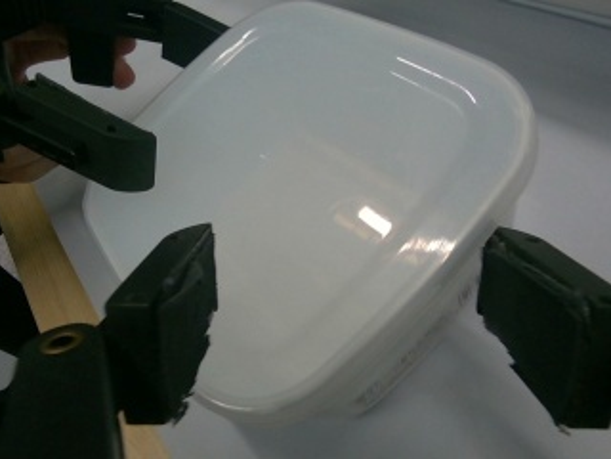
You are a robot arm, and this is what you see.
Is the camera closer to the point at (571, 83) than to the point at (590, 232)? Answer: No
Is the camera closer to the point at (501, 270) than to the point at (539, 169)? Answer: Yes
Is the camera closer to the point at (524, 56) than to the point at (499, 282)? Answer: No
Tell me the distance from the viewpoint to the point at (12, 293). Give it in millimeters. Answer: 423 mm
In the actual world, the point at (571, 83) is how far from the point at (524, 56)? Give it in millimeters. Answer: 25 mm
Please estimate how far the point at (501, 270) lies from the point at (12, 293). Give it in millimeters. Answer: 483 mm
